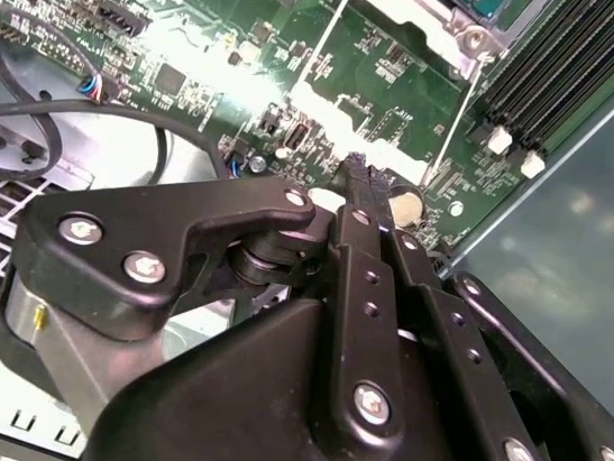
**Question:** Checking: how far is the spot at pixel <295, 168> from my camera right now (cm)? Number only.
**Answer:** 21.5

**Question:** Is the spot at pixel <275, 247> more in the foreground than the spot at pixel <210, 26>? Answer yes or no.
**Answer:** yes

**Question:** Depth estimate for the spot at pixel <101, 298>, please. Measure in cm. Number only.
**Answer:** 6.7

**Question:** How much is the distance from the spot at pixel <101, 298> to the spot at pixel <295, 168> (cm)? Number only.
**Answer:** 15.5

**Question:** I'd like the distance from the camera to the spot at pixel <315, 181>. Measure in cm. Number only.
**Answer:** 21.8

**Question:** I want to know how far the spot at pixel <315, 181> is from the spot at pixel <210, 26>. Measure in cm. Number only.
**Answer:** 8.3

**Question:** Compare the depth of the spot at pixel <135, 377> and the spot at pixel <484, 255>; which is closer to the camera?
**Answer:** spot at pixel <135, 377>

